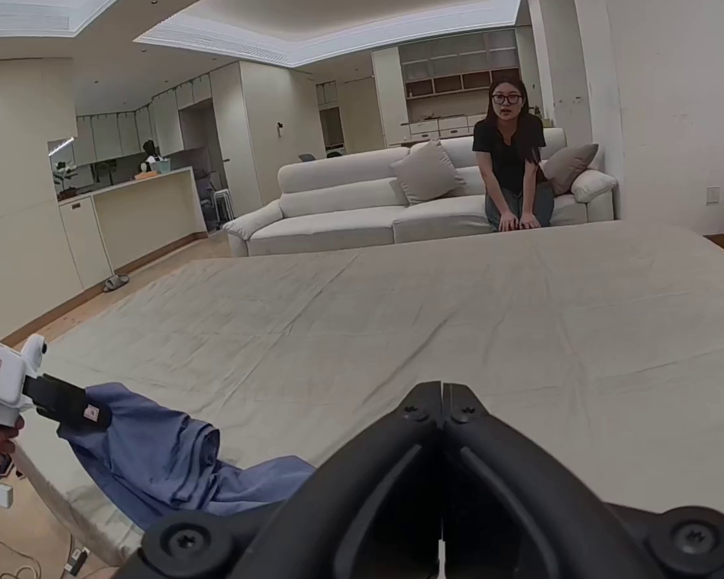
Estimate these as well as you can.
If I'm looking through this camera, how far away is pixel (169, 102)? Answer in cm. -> The camera is 523.0 cm from pixel (169, 102).
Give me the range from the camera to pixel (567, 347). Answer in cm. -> Depth: 53.0 cm.
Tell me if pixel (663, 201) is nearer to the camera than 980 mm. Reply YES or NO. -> NO
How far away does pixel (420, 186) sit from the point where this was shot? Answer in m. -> Its depth is about 2.446 m.
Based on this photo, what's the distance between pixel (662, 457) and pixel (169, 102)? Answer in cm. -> approx 692.6 cm
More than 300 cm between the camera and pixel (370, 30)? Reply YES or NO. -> YES
